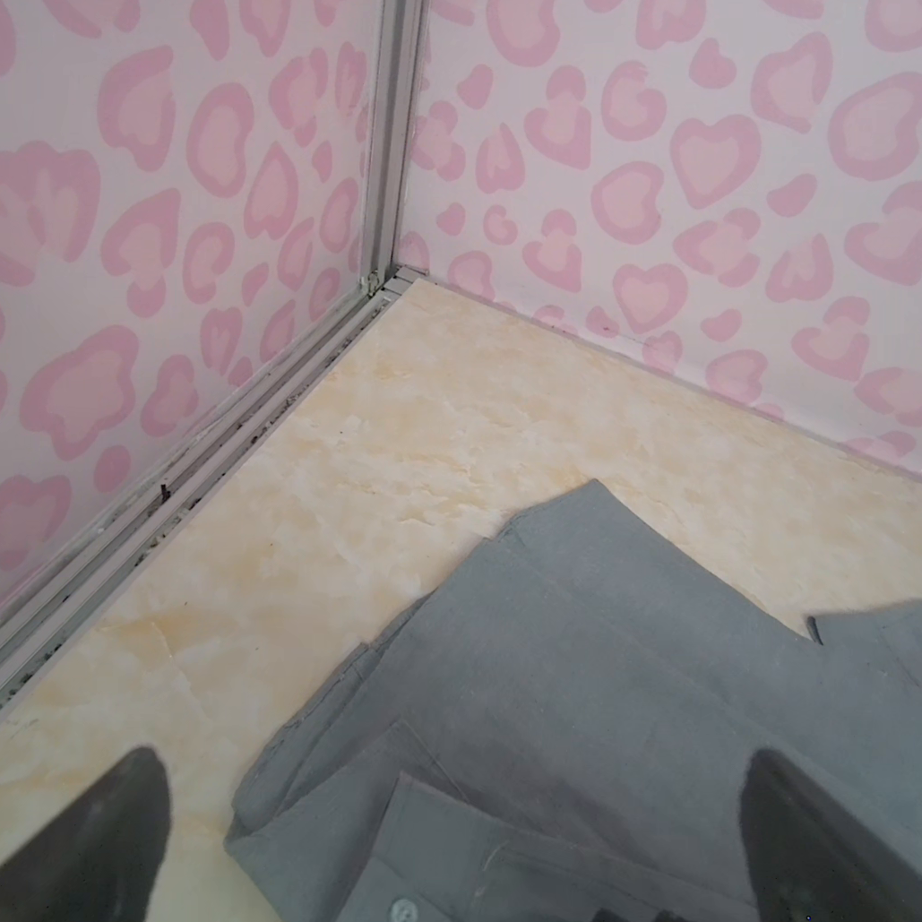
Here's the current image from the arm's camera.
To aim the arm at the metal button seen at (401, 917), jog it 0.019 metres to the left and 0.220 metres down.
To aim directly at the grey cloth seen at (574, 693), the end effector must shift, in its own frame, down.
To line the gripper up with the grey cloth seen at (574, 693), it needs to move 0.081 metres to the right.
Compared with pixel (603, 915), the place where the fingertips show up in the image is higher.
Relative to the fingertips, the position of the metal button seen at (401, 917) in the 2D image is lower.
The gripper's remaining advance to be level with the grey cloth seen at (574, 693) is 0.204 metres.
